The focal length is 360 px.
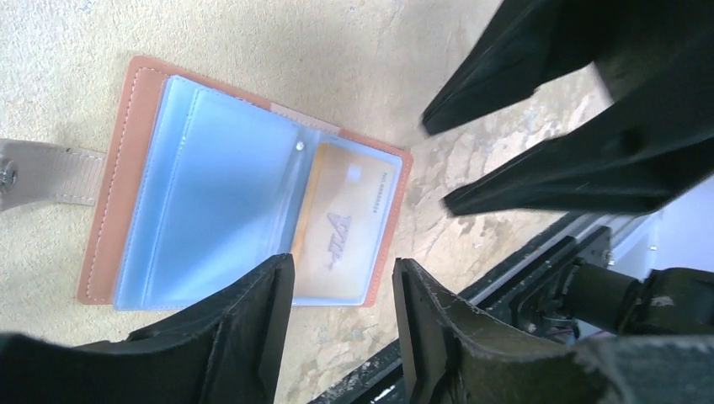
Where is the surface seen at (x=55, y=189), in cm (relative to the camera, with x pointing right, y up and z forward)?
(-11.8, 0.5, 13.8)

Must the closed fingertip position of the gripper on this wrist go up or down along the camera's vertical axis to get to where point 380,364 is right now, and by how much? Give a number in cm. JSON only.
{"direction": "down", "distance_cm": 9.6}

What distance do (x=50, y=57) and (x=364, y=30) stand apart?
14.2 cm

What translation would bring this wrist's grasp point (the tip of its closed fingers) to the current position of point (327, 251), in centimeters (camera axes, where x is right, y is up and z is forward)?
(-1.3, -0.4, 6.9)

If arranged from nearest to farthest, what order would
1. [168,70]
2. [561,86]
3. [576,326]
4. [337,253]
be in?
1. [168,70]
2. [337,253]
3. [561,86]
4. [576,326]

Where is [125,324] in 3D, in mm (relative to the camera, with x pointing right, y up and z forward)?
(-107, -55, 163)

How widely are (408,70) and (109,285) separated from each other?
0.642ft

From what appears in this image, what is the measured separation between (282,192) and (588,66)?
0.339 meters

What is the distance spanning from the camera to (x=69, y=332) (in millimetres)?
151

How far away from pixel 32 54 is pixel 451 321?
16.4cm

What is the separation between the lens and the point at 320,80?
0.633 feet

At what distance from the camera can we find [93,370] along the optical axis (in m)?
0.043

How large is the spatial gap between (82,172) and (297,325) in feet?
0.446

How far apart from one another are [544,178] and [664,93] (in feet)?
0.144

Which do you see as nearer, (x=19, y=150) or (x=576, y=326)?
(x=19, y=150)

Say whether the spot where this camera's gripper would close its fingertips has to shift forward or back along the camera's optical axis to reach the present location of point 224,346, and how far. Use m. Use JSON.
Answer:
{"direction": "back", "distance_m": 0.071}

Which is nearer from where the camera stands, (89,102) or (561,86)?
(89,102)

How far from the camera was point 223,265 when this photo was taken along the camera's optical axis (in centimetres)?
17.1

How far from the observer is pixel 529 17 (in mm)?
130

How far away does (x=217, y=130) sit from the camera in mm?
154

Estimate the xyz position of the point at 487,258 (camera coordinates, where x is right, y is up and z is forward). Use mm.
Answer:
(112, -49, 325)

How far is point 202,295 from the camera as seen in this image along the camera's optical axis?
16.7 cm

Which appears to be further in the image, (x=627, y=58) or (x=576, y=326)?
(x=576, y=326)

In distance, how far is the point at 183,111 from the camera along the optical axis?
14.4 cm

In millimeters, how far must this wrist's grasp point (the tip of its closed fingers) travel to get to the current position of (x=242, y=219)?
58

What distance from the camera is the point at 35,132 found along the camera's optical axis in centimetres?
13.2

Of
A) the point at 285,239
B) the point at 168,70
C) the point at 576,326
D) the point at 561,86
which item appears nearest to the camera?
the point at 168,70
